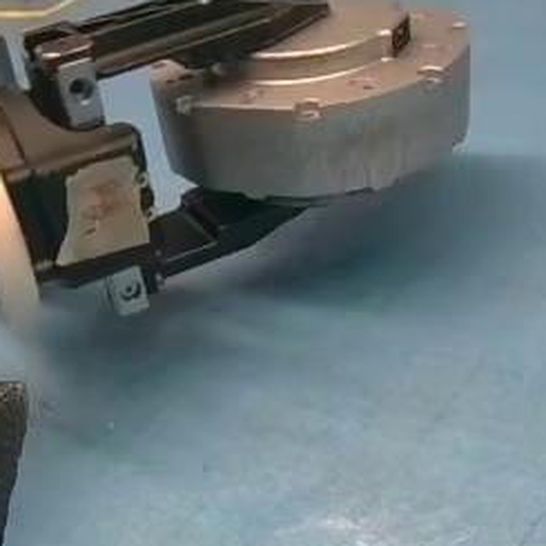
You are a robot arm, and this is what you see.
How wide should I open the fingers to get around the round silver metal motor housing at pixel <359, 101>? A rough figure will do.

~5 centimetres.

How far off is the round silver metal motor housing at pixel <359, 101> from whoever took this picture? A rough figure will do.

~24 centimetres.

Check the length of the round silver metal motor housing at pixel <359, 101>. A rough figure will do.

~9 centimetres.

